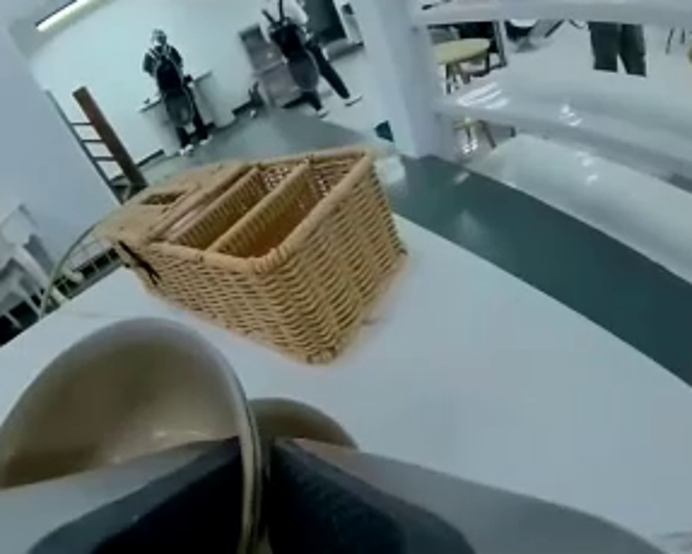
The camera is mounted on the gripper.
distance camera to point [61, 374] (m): 0.11
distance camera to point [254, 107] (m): 4.63
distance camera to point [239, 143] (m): 3.62
